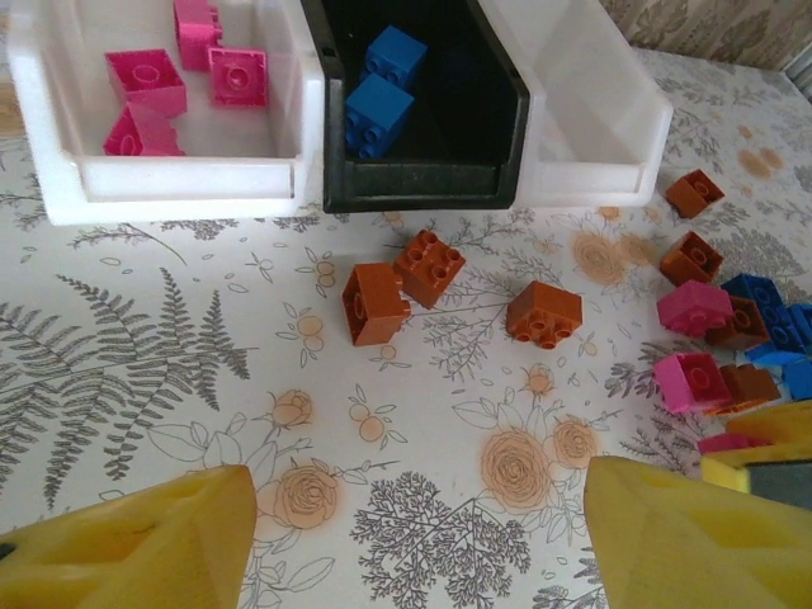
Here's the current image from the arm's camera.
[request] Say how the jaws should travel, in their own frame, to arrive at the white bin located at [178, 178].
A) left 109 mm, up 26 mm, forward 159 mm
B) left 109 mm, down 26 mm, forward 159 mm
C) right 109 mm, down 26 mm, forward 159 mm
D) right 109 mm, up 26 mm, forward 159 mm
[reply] A) left 109 mm, up 26 mm, forward 159 mm
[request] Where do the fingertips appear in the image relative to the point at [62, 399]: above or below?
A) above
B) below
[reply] B) below
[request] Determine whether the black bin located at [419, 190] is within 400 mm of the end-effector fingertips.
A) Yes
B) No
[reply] A) Yes
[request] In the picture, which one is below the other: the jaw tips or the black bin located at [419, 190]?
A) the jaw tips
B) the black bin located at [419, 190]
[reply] A) the jaw tips
